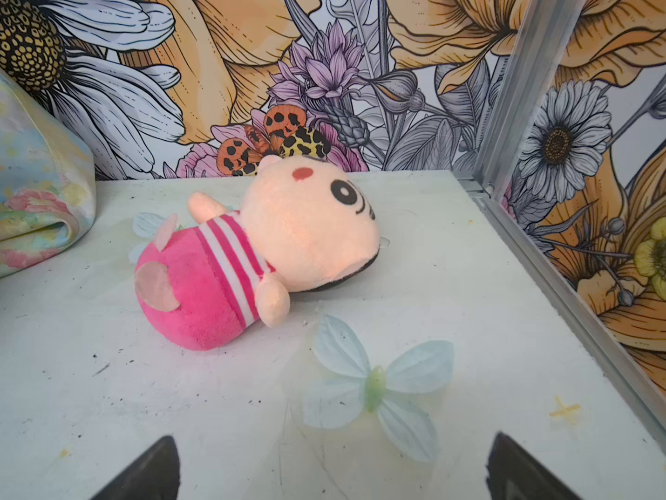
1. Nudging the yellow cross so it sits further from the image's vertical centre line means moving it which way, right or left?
Right
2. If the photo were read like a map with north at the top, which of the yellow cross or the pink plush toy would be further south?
The yellow cross
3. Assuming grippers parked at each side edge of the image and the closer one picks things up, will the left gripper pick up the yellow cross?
No
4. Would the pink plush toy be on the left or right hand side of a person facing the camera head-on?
Right
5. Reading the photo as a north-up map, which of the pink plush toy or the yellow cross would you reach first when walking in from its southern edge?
The yellow cross
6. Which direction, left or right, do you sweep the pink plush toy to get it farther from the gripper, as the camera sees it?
Left
